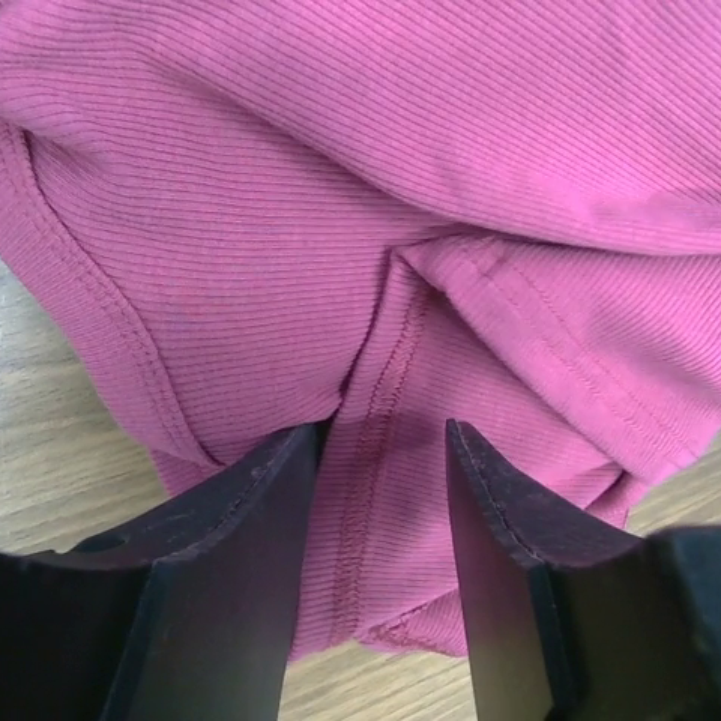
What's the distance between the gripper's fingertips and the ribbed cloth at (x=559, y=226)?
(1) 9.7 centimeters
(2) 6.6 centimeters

2

